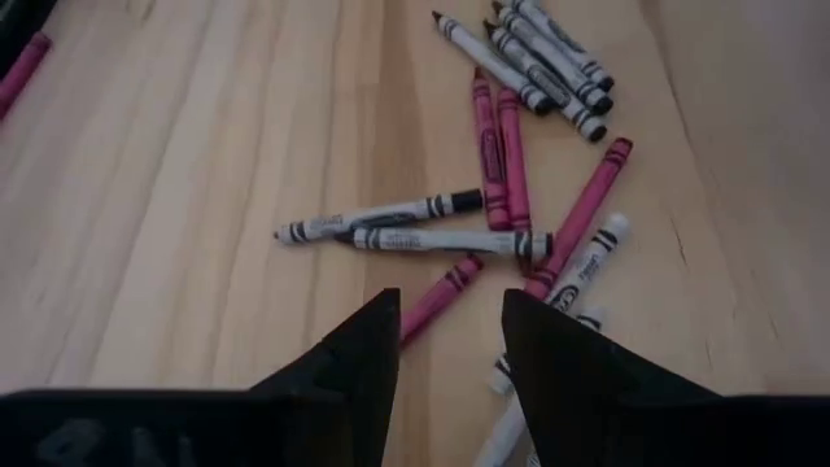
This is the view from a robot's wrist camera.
Figure out the distance from the fingertips to the silver-grey crayon @ (396, 214).
Options: 118 mm | 77 mm | 50 mm | 181 mm
77 mm
Looking at this photo, what's the depth of the pink crayon @ (577, 221)?
Options: 164 mm | 85 mm
164 mm
By how much should the gripper move forward to bring its tips level with the silver-white crayon @ (598, 71)?
Options: 110 mm | 65 mm | 183 mm
110 mm
What horizontal-and-vertical displacement aligns the gripper with the pink crayon @ (577, 221)?
Options: left by 52 mm, then up by 5 mm | right by 52 mm, then up by 5 mm
right by 52 mm, then up by 5 mm
sideways offset the silver-white crayon @ (598, 71) vs gripper
Options: right by 72 mm | left by 72 mm
right by 72 mm
in my own camera frame should I move up or down so I'm pointing straight at the silver-white crayon @ (598, 71)
Options: up | down
up
